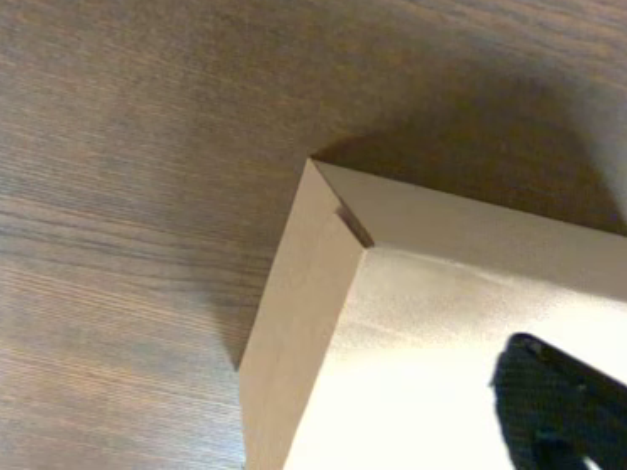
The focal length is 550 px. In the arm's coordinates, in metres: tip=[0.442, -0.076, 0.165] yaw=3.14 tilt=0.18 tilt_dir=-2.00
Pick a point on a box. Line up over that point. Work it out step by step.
Box: pixel (417, 273)
Where the gripper would land: (212, 130)
Gap right in the image ≈ 0.066 m
Gap up in the image ≈ -0.026 m
Image right, in the arm's axes = (cos(yaw), sin(yaw)) = (cos(3.14), sin(3.14)) = (-1.000, 0.002)
Image up, in the arm's axes = (-sin(yaw), cos(yaw)) = (-0.002, -1.000)
Move = gap right · image right + gap up · image up = 0.066 · (-1.000, 0.002) + (-0.026) · (-0.002, -1.000) = (-0.066, 0.026) m
Goal = tip + move = (0.442, -0.076) + (-0.066, 0.026) = (0.376, -0.050) m
Length of the move = √((-0.066)² + 0.026²) = 0.071 m
Lined up to begin with (within 0.02 m)? 0.071 ≥ 0.02, so no
